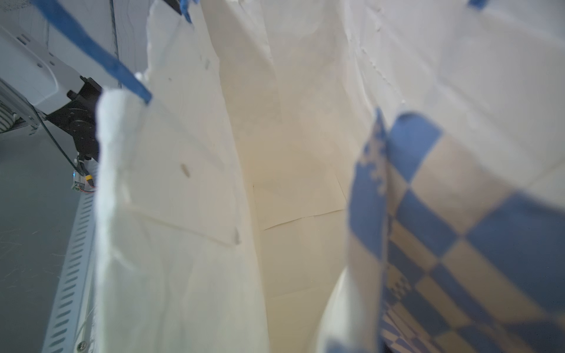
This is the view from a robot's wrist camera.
Q: Does the bag at column 293, row 199 sit beyond the 60 cm mark from the camera?
A: No.
Q: I wonder if the surface at column 317, row 258 is further away from the camera than the surface at column 376, row 331.
A: Yes.
Q: Relative to the surface at column 64, row 285, how far back does the surface at column 69, row 180 sit (cm)? Number only.
A: 11.3
Q: What is the range offset of the surface at column 283, row 250 behind the surface at column 281, row 49 (cm)? Number only.
A: 12.2
